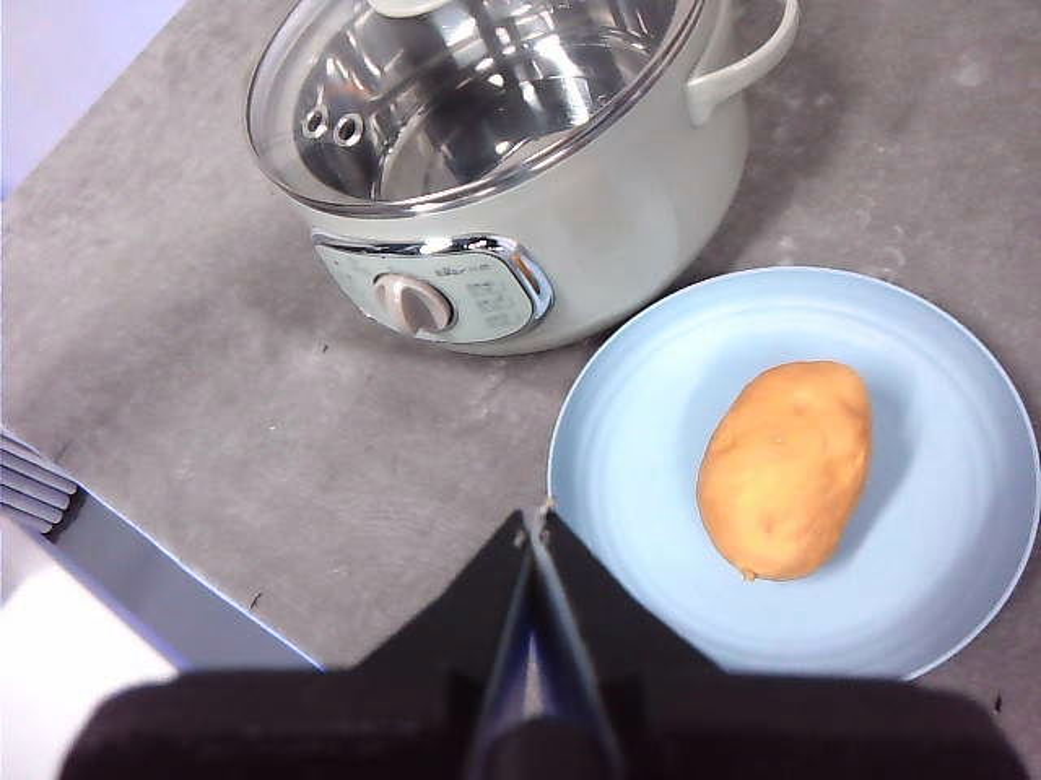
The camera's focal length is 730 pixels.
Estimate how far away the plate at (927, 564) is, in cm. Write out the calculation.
Physical size ~ 19.8 cm
Opposite edges: (628, 324), (991, 617)
Apparent size = sqrt((991 - 628)**2 + (617 - 324)**2) = 466 px
Distance = focal length * physical size / apparent size = 730 * 19.8 / 466 = 31.0 cm
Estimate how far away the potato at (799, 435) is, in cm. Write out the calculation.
Physical size ~ 9.3 cm
Opposite edges: (738, 569), (834, 362)
Apparent size = sqrt((834 - 738)**2 + (569 - 362)**2) = 228 px
Distance = focal length * physical size / apparent size = 730 * 9.3 / 228 = 29.8 cm
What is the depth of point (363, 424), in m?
0.436
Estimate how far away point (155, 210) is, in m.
0.623
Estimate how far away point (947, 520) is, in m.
0.305
